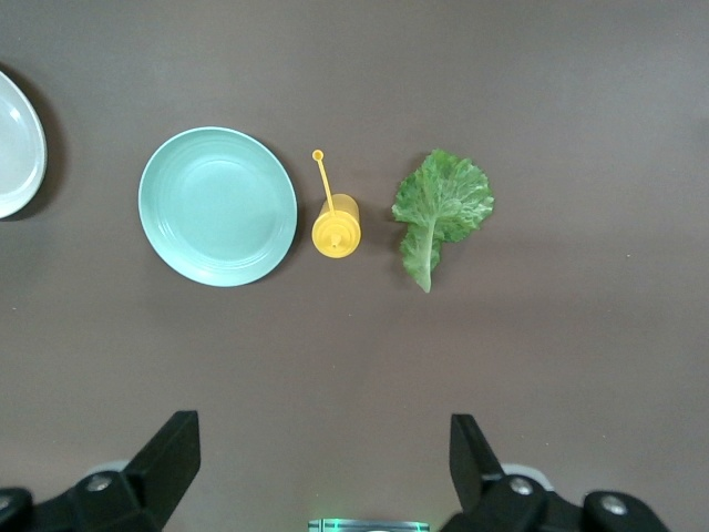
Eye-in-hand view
Is pulling the green lettuce leaf at pixel (444, 202) to the left in the photo a way to move it away from the yellow squeeze bottle at pixel (336, 227)?
[A] yes
[B] no
[B]

Taking x as the pixel column, increasing rightward, which object would argmax over x return: the yellow squeeze bottle at pixel (336, 227) or the green lettuce leaf at pixel (444, 202)?
[A] the yellow squeeze bottle
[B] the green lettuce leaf
[B]

